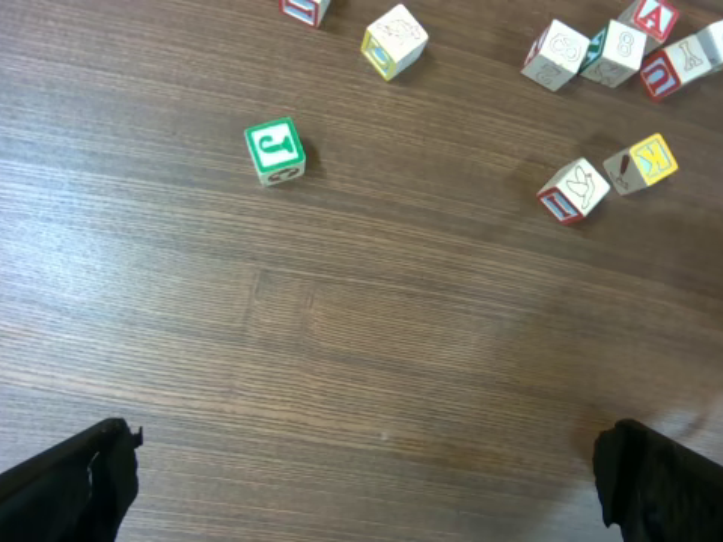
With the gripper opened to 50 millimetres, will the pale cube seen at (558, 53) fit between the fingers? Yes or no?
yes
